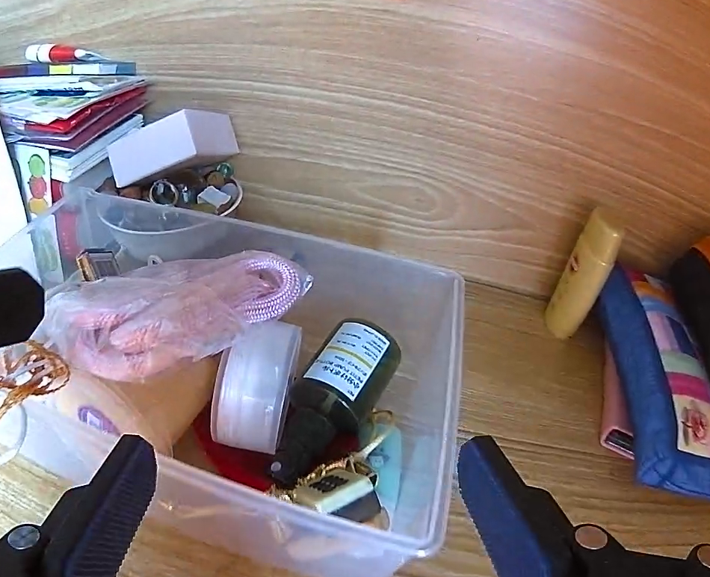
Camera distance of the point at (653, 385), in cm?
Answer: 23.1
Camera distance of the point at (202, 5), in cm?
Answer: 28.5
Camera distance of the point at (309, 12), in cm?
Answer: 28.3
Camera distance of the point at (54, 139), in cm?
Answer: 24.6
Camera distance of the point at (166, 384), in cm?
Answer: 18.8
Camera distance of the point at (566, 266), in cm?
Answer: 36.1
